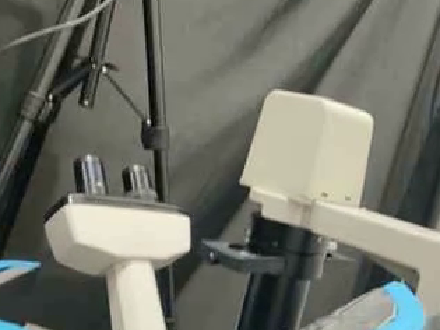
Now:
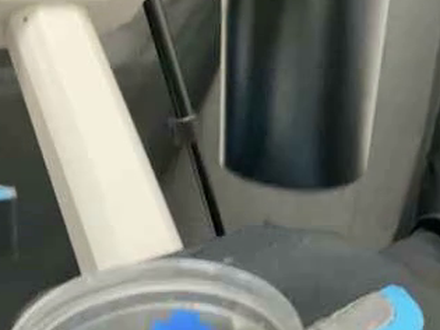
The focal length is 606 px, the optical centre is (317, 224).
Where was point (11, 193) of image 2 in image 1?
out of view
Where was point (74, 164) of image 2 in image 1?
out of view
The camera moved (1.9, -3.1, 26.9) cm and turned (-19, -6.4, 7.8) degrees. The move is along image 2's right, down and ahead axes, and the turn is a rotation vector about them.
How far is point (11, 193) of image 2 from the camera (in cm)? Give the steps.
Same point in image 1: out of view, so can't triangulate
Depth by eye ≈ 20.8 cm
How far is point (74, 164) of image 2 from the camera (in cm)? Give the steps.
Same point in image 1: out of view, so can't triangulate
Depth by eye ≈ 29.6 cm
